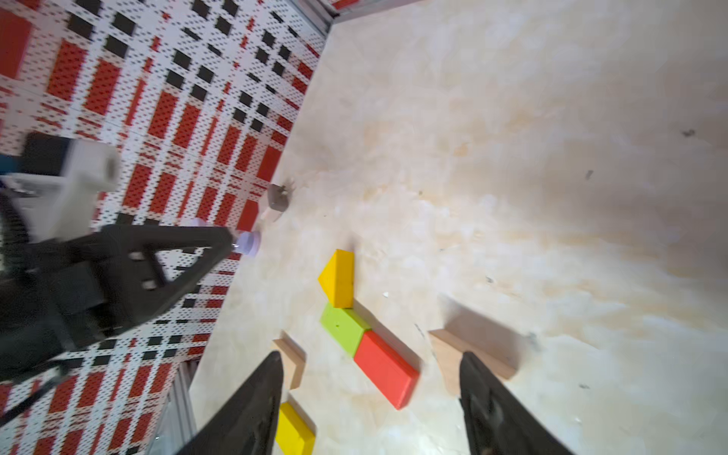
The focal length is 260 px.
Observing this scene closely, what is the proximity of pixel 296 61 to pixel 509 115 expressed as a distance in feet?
1.464

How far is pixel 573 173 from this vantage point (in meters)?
0.180

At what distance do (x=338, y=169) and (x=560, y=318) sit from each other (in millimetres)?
279

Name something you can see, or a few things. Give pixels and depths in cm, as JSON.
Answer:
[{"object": "red-orange brick", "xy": [385, 372], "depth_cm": 22.2}, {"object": "lilac hourglass", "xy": [251, 241], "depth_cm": 44.0}]

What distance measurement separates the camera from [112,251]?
0.562 feet

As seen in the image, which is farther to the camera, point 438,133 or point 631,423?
point 438,133

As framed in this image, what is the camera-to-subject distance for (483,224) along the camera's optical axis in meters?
0.212

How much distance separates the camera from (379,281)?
26.6 centimetres

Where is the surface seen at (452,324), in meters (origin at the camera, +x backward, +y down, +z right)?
(-0.210, 0.077, 0.071)

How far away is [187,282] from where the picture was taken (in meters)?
0.194

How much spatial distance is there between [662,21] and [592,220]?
131 mm

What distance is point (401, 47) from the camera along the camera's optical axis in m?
0.325

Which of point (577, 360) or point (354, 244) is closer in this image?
point (577, 360)

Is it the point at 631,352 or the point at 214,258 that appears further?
the point at 214,258

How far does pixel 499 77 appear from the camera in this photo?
0.231 meters

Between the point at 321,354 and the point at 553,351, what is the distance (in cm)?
22.6

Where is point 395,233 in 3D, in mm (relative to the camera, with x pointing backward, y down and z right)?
(-266, 9, 31)

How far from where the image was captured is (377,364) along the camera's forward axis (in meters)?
0.229
